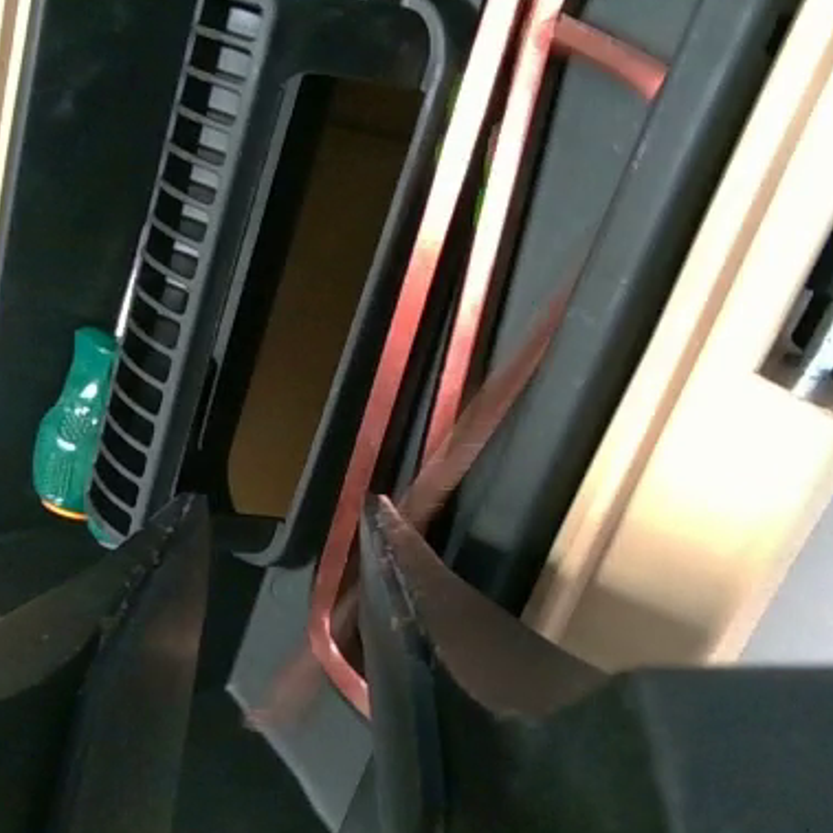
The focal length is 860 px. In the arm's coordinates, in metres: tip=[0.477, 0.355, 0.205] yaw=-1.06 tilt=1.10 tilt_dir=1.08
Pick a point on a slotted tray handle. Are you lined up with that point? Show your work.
Slotted tray handle: at (179, 273)
Where the gripper would land if lowered vertically: (443, 495)
Offset right in the picture ≈ -0.042 m
Offset up in the picture ≈ 0.045 m
Picture right, in the arm's axes = (cos(yaw), sin(yaw)) = (cos(-1.06), sin(-1.06)) = (0.489, -0.872)
Picture up, in the arm's axes = (-sin(yaw), cos(yaw)) = (0.872, 0.489)
Move = offset right × picture right + offset up × picture up = -0.042 × (0.489, -0.872) + 0.045 × (0.872, 0.489) = (0.019, 0.059) m
Target = tip + move = (0.477, 0.355) + (0.019, 0.059) = (0.496, 0.414) m
Length of the move = √(0.019² + 0.059²) = 0.062 m
Lined up (within 0.02 m)? 0.062 ≥ 0.02, so no
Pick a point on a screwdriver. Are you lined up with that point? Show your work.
Screwdriver: at (73, 429)
Where the gripper would land if lowered vertically: (443, 495)
Offset right in the picture ≈ -0.137 m
Offset up in the picture ≈ 0.009 m
Picture right, in the arm's axes = (cos(yaw), sin(yaw)) = (cos(-1.06), sin(-1.06)) = (0.489, -0.872)
Picture up, in the arm's axes = (-sin(yaw), cos(yaw)) = (0.872, 0.489)
Move = offset right × picture right + offset up × picture up = -0.137 × (0.489, -0.872) + 0.009 × (0.872, 0.489) = (-0.059, 0.124) m
Target = tip + move = (0.477, 0.355) + (-0.059, 0.124) = (0.418, 0.479) m
Length of the move = √((-0.059)² + 0.124²) = 0.137 m
Lined up (within 0.02 m)? 0.137 ≥ 0.02, so no
